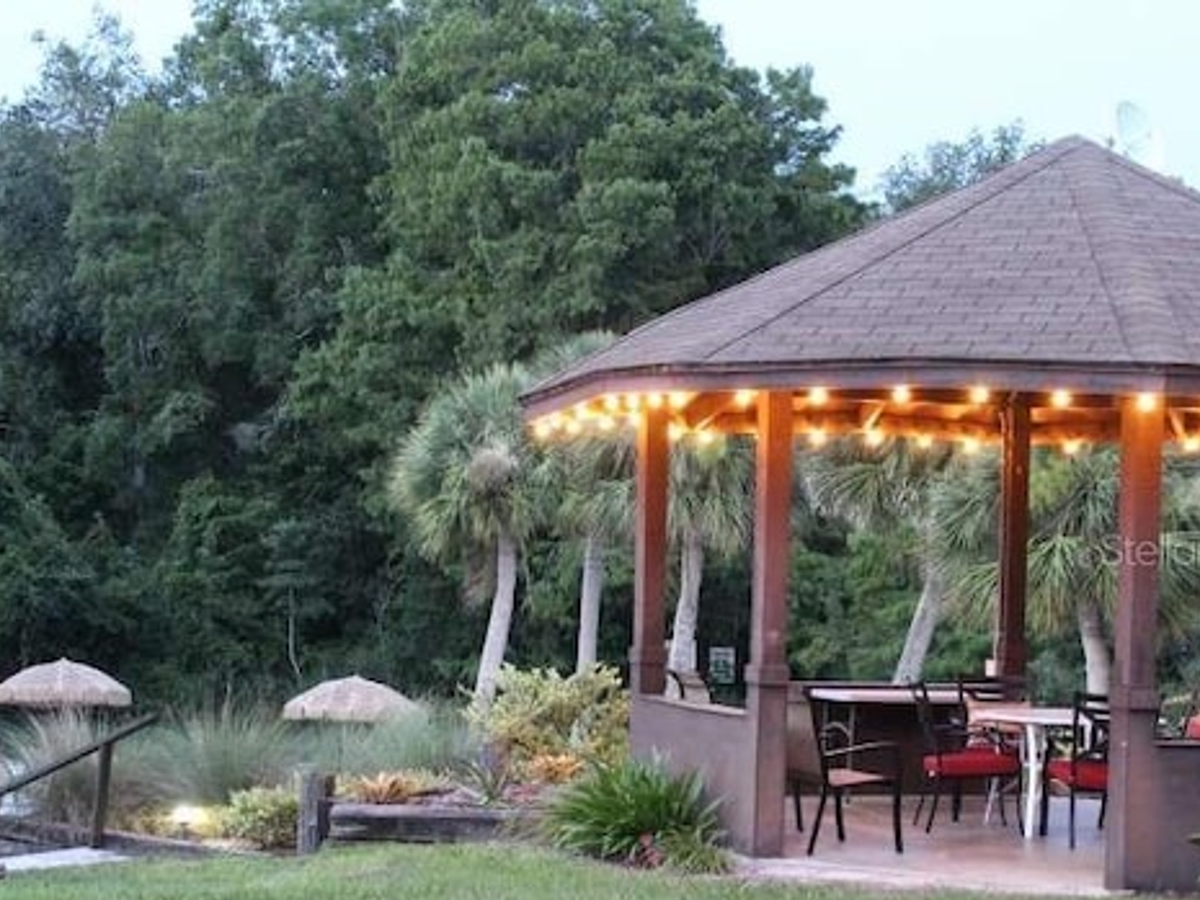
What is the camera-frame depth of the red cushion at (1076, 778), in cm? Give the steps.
Opposite edges: (1045, 773), (1107, 777)
True span across the view ≈ 35.0 cm
Span in the image = √((1107 - 1045)² + (777 - 773)²) = 62 px
Focal length ≈ 1980 px
Distance = focal length × true span / span in the image = 1980 × 35.0 / 62 = 1117.7 cm
